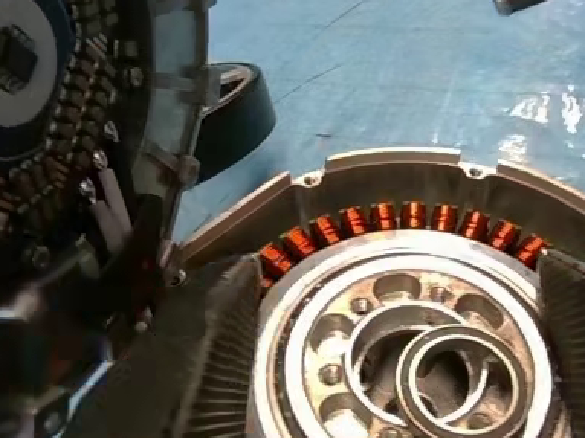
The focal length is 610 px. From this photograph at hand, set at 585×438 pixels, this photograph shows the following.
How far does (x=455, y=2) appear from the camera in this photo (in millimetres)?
254

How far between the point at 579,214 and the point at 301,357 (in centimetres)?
5.6

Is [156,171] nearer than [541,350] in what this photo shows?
No

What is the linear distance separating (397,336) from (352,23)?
0.606ft

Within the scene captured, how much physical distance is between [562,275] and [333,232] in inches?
1.77

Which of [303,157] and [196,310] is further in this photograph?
[303,157]

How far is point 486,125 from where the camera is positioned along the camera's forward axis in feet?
0.61

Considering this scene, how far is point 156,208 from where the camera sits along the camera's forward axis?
10.9cm

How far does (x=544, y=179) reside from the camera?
11.0 cm

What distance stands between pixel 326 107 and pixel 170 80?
0.10 meters

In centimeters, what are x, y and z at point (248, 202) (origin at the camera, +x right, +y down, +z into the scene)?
(-0.9, -0.3, 12.3)

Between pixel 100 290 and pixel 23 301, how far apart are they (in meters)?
0.01

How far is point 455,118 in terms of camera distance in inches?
7.56

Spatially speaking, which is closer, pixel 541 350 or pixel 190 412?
pixel 190 412

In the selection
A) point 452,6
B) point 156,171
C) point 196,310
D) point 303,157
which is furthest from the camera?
point 452,6

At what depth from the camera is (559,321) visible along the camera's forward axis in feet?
0.31

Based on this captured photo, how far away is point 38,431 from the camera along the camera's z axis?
0.276 ft

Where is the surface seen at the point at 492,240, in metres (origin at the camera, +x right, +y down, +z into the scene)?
(0.038, 0.004, 0.113)

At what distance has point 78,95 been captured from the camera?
97 mm

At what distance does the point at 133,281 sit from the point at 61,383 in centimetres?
2.1

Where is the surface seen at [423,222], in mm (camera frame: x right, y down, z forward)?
(27, 1, 121)

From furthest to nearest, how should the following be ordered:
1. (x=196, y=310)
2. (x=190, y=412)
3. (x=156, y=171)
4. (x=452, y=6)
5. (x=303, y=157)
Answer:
(x=452, y=6) → (x=303, y=157) → (x=156, y=171) → (x=196, y=310) → (x=190, y=412)

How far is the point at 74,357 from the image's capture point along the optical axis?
0.09 metres
